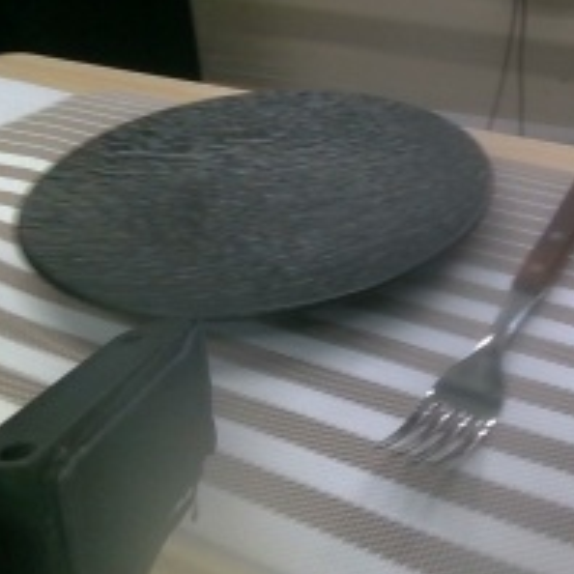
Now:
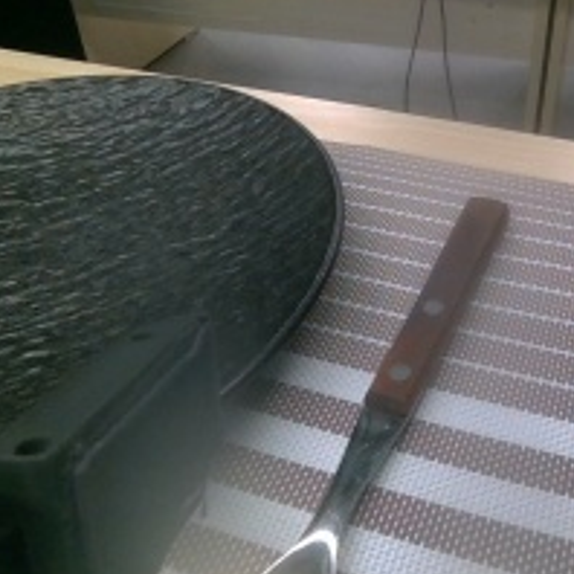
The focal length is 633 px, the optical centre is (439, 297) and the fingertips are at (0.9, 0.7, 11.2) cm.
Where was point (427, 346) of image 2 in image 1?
[552, 257]
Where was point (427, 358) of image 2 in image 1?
[552, 264]
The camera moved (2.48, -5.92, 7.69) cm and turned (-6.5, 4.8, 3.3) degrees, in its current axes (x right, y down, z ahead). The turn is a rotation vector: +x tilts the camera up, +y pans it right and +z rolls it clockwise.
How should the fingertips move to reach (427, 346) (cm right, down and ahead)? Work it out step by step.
Same point in image 1: (552, 257)
Lens distortion: small
With the camera's turn undone = (552, 257) rotated by (6.5, -4.8, -3.3) degrees = (495, 180)
Disparity in y = 180 - 346 = -166 px
Pixels from centre = 180 - 297 = -117 px
Depth = (focal length · move down - pixels from centre · move ahead) / disparity = (633 · (-5.92) - (-117) · 7.69) / (-166) = (-3747.36 - (-899.73)) / (-166) = -2847.63 / (-166) = 17.2 cm
Right of the camera = (x - centre x) · depth / focal length = (427 - 439) · 17.2 / 633 = -0.3 cm
Down from the camera = (y - centre y) · depth / focal length = (346 - 297) · 17.2 / 633 = 1.3 cm
From the fingertips = (right, down, depth) - fingertips = (-0.3, 1.3, 17.2) - (0.9, 0.7, 11.2) = (-1.2, 0.6, 6.0) cm
Would closing now pinch that exact spot? no
